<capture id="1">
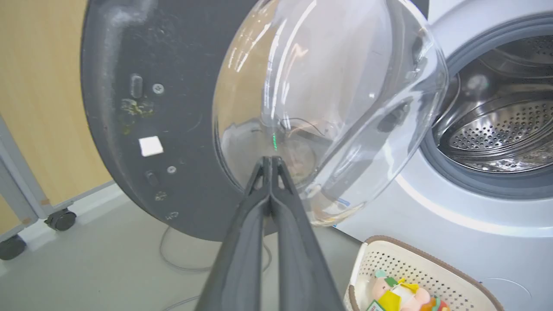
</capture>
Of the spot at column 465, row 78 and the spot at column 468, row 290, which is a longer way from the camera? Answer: the spot at column 465, row 78
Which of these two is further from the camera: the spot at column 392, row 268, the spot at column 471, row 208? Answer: the spot at column 392, row 268
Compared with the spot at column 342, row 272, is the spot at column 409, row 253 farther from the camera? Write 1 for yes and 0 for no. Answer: 0
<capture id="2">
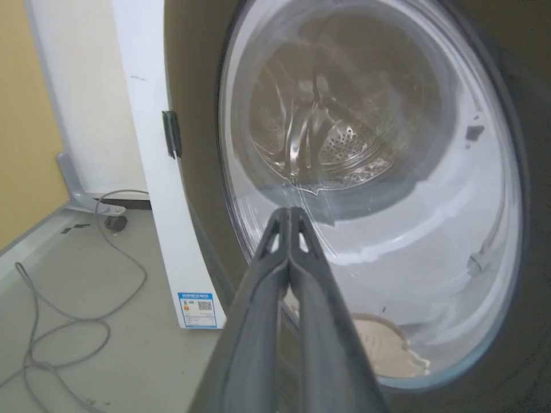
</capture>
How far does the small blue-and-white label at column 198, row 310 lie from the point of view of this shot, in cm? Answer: 60.4 cm
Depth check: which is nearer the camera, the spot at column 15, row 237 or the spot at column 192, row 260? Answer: the spot at column 192, row 260
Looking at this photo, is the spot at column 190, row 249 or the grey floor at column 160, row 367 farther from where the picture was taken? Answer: the grey floor at column 160, row 367
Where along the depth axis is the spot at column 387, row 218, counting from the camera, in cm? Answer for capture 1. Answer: 55.5 cm
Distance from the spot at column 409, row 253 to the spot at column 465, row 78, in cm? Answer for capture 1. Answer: 57.4 cm
